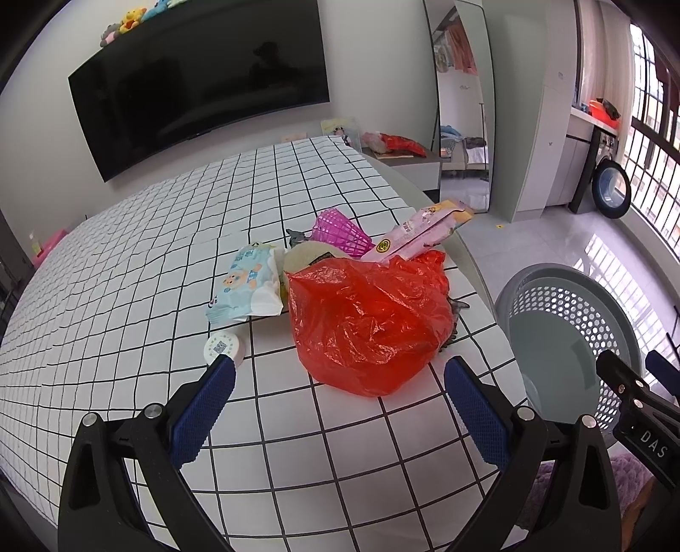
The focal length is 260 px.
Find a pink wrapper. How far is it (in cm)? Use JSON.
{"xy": [421, 234], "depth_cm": 23.1}
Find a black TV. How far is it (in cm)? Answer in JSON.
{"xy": [200, 81], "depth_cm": 84.0}
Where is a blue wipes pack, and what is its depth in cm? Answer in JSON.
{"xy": [249, 285], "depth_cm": 19.2}
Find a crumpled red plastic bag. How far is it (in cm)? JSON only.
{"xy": [370, 327], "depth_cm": 13.9}
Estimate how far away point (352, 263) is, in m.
0.161
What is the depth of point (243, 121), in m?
1.112
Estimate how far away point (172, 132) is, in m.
0.985
